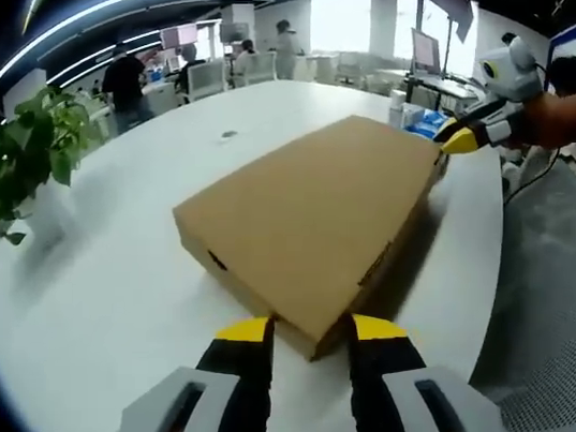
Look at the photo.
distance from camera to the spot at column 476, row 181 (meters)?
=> 0.334
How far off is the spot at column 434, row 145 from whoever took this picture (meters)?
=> 0.242
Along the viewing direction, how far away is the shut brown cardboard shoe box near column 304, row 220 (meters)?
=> 0.152
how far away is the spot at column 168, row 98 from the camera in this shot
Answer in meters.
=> 2.361
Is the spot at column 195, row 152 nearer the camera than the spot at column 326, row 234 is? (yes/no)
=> no
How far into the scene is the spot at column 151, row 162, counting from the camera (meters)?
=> 0.465
